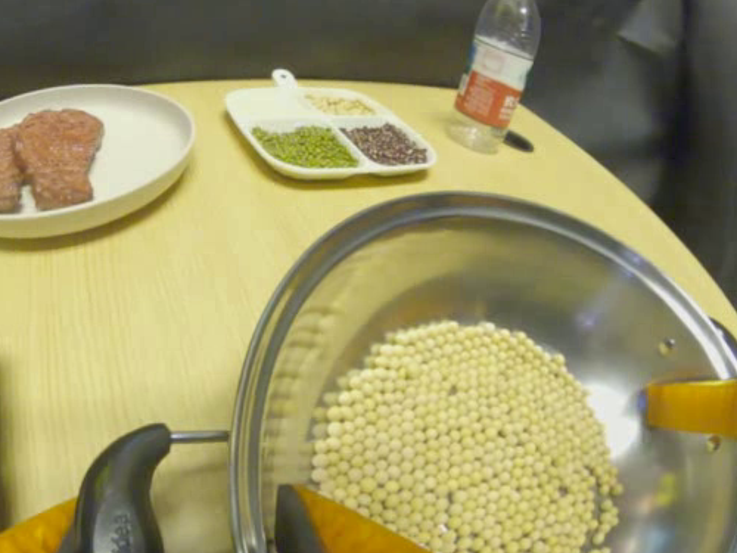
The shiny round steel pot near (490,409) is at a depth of 9.1 inches.
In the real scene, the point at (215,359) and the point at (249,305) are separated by 1.7 inches, point to point.
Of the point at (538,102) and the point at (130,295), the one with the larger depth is the point at (538,102).
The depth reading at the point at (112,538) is 3.3 inches.
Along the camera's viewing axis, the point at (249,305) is 9.7 inches out.
